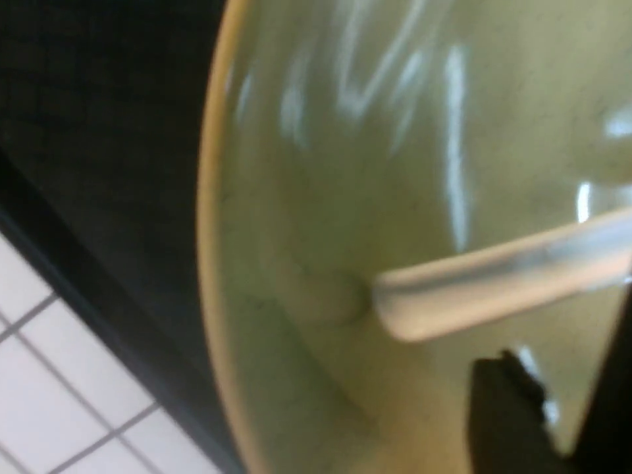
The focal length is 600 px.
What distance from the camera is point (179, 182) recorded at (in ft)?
0.574

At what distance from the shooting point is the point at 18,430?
0.215 meters

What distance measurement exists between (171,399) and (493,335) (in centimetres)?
10.9

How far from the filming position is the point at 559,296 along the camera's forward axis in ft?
0.590

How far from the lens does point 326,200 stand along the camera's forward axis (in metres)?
0.182

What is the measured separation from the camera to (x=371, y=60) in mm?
170

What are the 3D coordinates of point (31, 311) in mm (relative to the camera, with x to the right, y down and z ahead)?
(-93, 24, 196)

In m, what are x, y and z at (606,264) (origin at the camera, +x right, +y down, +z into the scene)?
(0.086, 0.008, 0.175)

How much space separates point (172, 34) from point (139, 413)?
0.416ft

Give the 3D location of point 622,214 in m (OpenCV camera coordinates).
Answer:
(0.090, -0.007, 0.175)

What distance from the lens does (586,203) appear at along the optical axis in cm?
18.0

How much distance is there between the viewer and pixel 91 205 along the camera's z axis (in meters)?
0.180

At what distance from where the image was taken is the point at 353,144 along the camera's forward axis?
0.586ft

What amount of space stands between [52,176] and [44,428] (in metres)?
0.095

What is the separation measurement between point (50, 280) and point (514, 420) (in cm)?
15.3

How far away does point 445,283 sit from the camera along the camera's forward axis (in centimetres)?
18.0

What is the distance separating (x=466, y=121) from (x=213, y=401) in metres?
0.123
